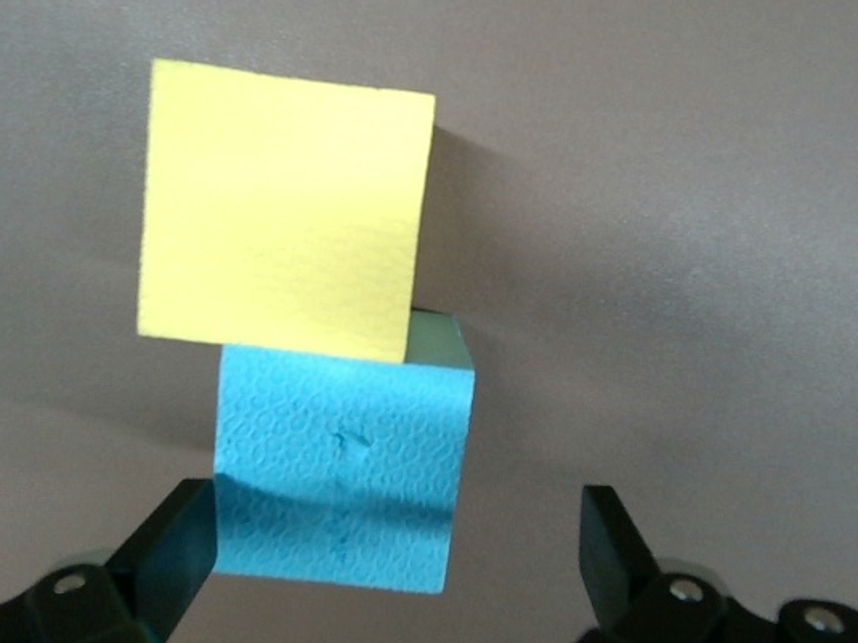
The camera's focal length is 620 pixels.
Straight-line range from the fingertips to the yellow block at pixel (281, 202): 8.8 centimeters.
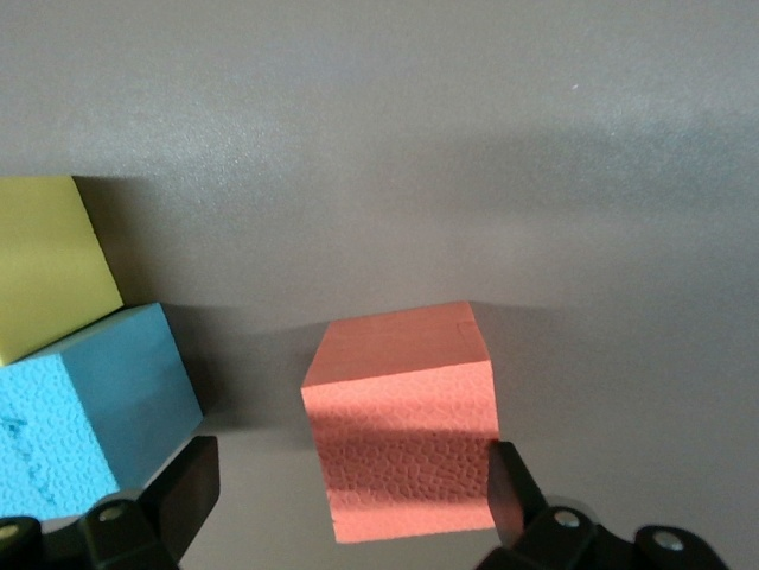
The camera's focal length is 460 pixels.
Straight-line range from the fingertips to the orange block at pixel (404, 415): 3.6 centimeters.
